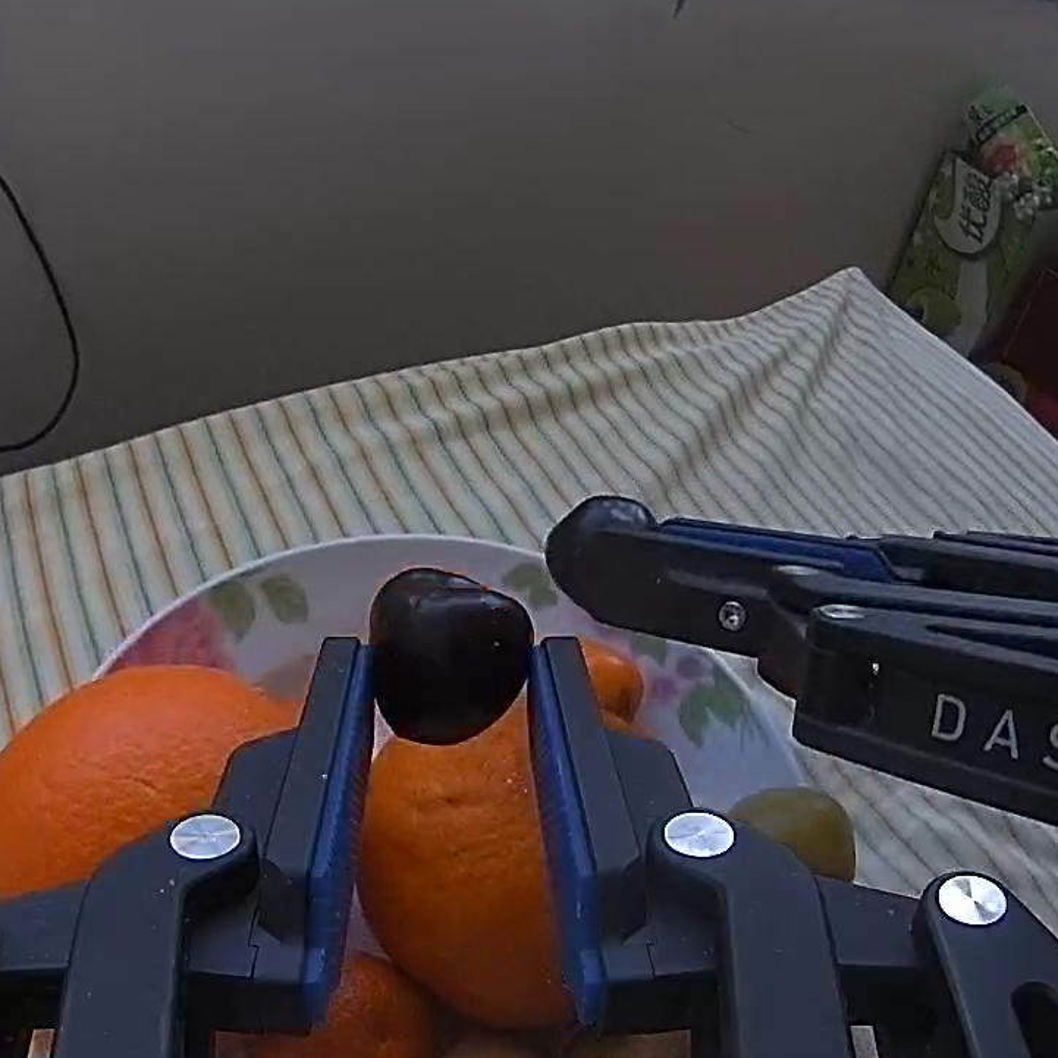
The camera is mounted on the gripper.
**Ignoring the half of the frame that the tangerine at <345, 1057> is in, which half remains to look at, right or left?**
right

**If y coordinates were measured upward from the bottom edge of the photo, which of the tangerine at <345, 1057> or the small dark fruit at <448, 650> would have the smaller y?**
the tangerine

